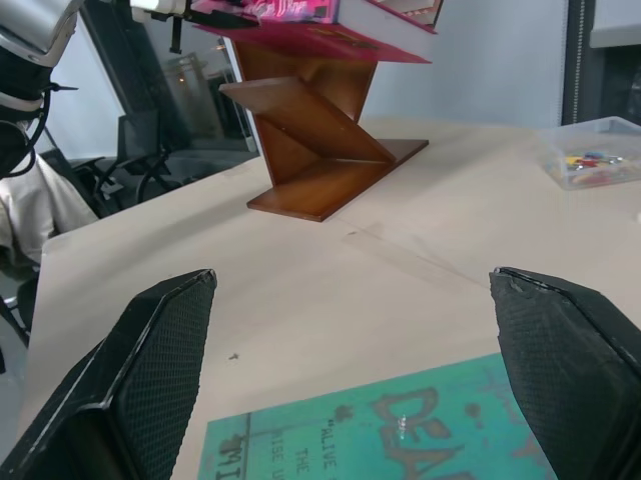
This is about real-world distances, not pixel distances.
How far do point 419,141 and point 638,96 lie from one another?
483 mm

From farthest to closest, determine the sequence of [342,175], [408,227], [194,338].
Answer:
[342,175] > [408,227] > [194,338]

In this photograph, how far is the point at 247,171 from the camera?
0.811 m

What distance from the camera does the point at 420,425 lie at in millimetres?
212

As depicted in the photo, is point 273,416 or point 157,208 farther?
point 157,208

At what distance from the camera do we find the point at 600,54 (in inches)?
28.36

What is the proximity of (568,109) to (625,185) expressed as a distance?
40.1cm

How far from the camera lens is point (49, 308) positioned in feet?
1.643

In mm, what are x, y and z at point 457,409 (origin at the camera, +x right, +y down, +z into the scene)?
(78, 93, 214)

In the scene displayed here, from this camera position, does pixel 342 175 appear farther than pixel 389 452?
Yes

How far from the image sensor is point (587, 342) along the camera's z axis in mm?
65

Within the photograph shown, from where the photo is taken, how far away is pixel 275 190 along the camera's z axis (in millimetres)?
634

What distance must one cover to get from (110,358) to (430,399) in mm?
202

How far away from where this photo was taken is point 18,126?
0.417 metres

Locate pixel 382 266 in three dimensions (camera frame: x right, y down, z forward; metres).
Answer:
(0.068, 0.027, 0.398)

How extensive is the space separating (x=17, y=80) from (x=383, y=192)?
1.420 ft

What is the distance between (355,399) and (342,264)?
193 mm

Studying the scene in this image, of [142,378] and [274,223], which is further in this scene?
[274,223]

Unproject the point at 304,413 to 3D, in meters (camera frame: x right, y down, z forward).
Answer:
(-0.006, 0.105, 0.238)

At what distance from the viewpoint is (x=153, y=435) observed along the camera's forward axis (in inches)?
2.56

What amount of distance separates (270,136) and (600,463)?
0.619m

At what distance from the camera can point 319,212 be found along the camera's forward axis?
0.529 m

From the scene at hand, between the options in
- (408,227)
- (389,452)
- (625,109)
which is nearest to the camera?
(389,452)
